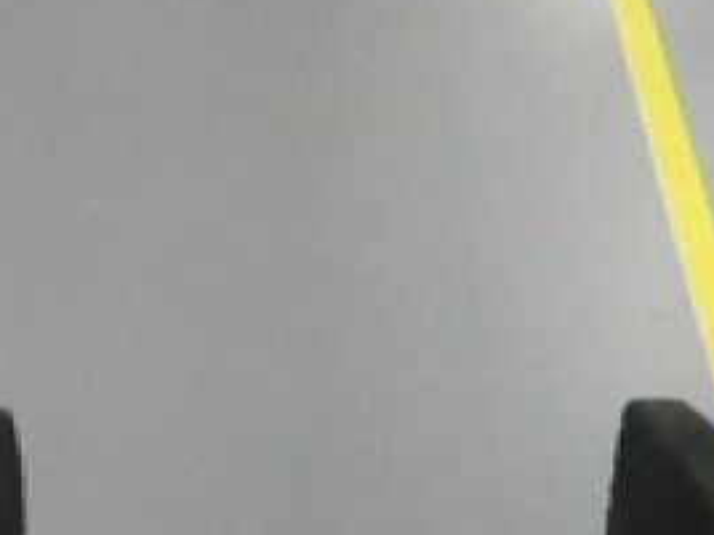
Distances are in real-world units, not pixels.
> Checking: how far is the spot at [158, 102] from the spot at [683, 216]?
65.3 centimetres
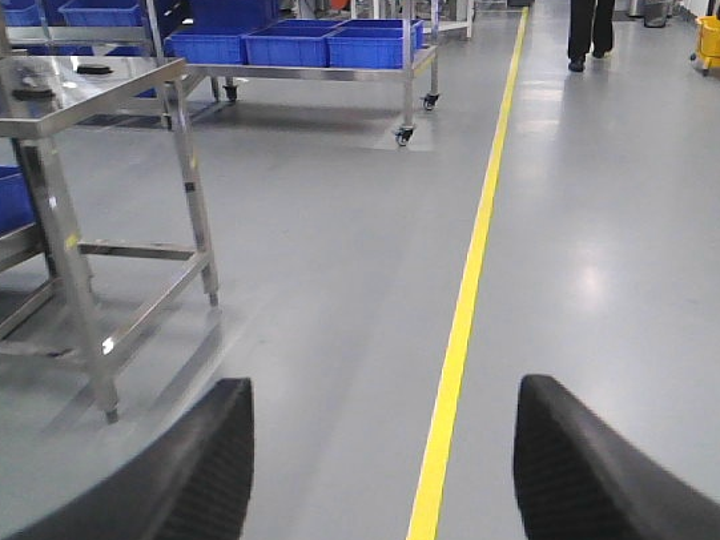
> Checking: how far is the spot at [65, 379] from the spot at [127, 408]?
23.0 centimetres
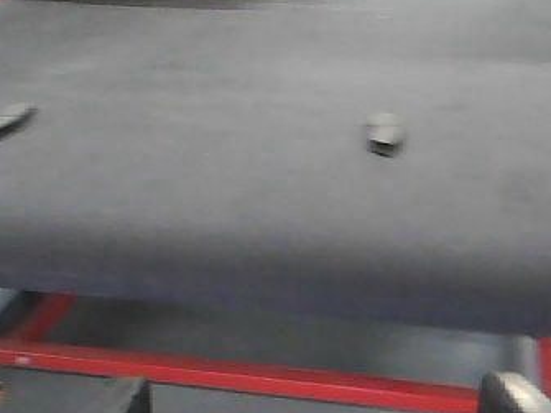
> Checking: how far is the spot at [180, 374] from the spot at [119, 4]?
76.2 centimetres
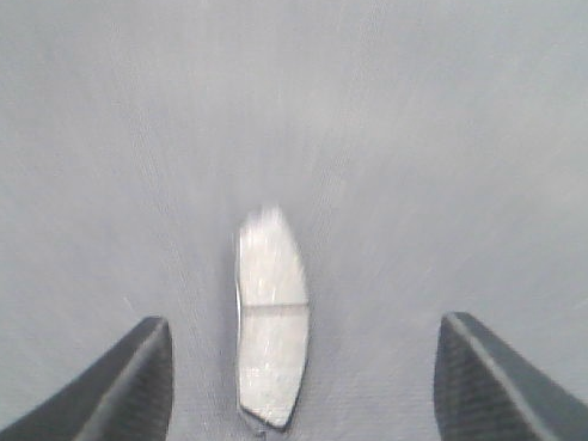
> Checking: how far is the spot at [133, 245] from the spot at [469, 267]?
19.7 centimetres
